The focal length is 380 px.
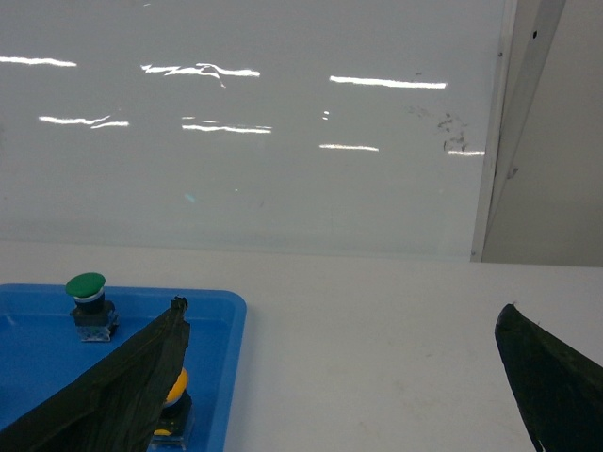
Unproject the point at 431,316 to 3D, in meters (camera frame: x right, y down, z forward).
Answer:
(0.167, 0.110, 0.501)

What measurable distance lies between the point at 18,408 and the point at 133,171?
14.48 inches

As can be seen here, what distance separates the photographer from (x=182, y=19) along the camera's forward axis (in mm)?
556

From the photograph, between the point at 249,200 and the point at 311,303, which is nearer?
the point at 311,303

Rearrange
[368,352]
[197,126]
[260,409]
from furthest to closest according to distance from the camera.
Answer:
[197,126], [368,352], [260,409]

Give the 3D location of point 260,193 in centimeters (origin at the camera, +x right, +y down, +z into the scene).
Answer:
(-7.6, -6.7, 61.6)

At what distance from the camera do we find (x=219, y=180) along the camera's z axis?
0.61 m

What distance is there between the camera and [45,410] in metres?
0.06

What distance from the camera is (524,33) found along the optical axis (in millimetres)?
545

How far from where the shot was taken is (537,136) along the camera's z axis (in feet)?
1.93

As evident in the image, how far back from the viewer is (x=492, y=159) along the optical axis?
605 millimetres

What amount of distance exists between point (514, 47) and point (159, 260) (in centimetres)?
62.9

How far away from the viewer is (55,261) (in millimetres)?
565

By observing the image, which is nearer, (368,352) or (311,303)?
(368,352)

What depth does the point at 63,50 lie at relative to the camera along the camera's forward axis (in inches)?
22.22

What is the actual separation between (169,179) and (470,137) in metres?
0.49

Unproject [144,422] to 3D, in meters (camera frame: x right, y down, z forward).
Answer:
(-0.036, 0.041, 0.082)

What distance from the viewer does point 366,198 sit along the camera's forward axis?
2.027ft

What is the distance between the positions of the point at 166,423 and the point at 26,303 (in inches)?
10.99

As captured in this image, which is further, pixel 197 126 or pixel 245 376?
pixel 197 126

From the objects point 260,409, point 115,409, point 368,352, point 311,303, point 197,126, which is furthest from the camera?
point 197,126

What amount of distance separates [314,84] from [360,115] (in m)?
0.09

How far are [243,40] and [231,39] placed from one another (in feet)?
0.06
